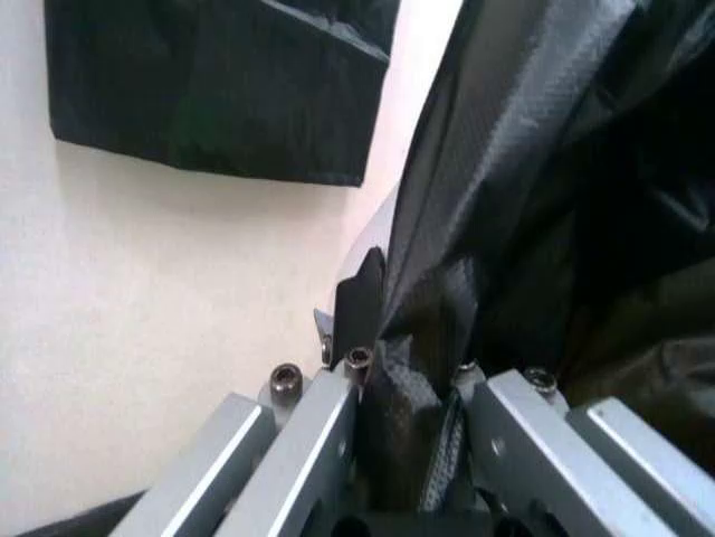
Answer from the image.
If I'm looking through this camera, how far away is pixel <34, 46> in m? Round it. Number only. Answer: 0.27
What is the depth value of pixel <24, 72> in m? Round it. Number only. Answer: 0.27
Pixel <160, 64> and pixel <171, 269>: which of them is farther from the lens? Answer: pixel <171, 269>
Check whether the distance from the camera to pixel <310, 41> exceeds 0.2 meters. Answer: yes
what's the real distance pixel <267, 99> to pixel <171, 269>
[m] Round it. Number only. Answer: 0.17
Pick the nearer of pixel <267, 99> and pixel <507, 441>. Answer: pixel <507, 441>
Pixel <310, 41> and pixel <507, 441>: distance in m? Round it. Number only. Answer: 0.34
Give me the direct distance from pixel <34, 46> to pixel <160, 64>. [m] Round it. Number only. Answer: 0.09
